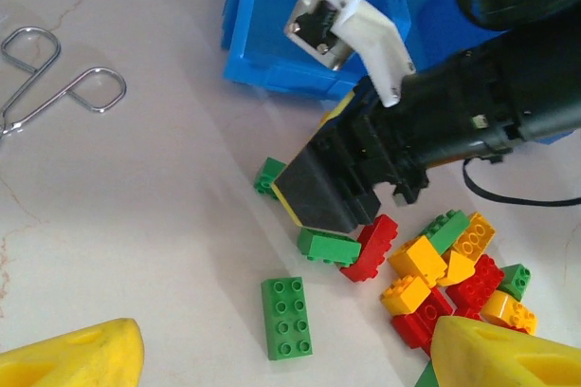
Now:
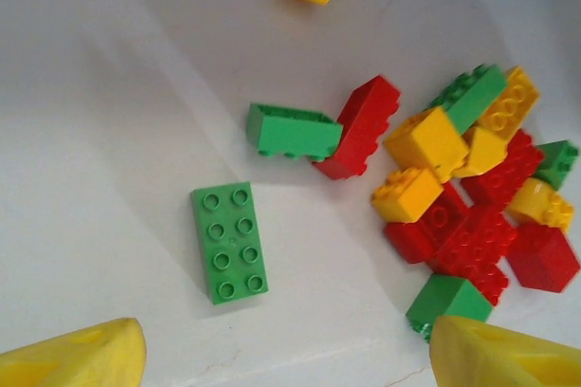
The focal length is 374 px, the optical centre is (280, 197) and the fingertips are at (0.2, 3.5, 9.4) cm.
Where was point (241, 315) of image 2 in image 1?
[291, 375]
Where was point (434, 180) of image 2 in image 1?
[424, 284]
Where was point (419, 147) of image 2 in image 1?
[412, 261]
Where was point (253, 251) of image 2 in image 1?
[303, 323]
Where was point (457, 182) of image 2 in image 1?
[443, 290]
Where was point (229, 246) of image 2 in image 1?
[288, 318]
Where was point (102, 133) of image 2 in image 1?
[209, 240]
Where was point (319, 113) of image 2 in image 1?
[345, 236]
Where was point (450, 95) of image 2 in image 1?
[431, 228]
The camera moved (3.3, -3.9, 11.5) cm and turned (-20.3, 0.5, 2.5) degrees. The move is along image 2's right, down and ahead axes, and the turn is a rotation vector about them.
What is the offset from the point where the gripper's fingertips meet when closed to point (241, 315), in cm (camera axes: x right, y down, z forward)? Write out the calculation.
Match in image 1: (291, 375)
Lens distortion: small
Corrected for the turn = (291, 375) rotated by (20.3, -0.5, -2.5) degrees = (291, 230)
Parallax in y = 230 - 315 = -85 px
Pixels from centre = 230 - 197 = 33 px
Depth = (focal length * move down - pixels from centre * move ahead) / parallax = (374 * (-3.9) - 33 * 11.5) / (-85) = (-1458.6 - 379.5) / (-85) = -1838.1 / (-85) = 21.6 cm
Right of the camera = (x - centre x) * depth / focal length = (241 - 280) * 21.6 / 374 = -2.3 cm
Down from the camera = (y - centre y) * depth / focal length = (315 - 197) * 21.6 / 374 = 6.8 cm
From the fingertips = (right, down, depth) - fingertips = (-2.3, 6.8, 21.6) - (0.2, 3.5, 9.4) = (-2.5, 3.3, 12.2) cm
Between the fingers? no
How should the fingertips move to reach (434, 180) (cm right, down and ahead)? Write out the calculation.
Match in image 1: (424, 284)
Lens distortion: small
Corrected for the turn = (424, 284) rotated by (20.3, -0.5, -2.5) degrees = (419, 144)
Parallax in y = 144 - 180 = -36 px
Pixels from centre = 144 - 197 = -53 px
Depth = (focal length * move down - pixels from centre * move ahead) / parallax = (374 * (-3.9) - (-53) * 11.5) / (-36) = (-1458.6 - (-609.5)) / (-36) = -849.1 / (-36) = 23.6 cm
Right of the camera = (x - centre x) * depth / focal length = (434 - 280) * 23.6 / 374 = 9.7 cm
Down from the camera = (y - centre y) * depth / focal length = (180 - 197) * 23.6 / 374 = -1.1 cm
From the fingertips = (right, down, depth) - fingertips = (9.7, -1.1, 23.6) - (0.2, 3.5, 9.4) = (9.5, -4.6, 14.2) cm
Between the fingers? no
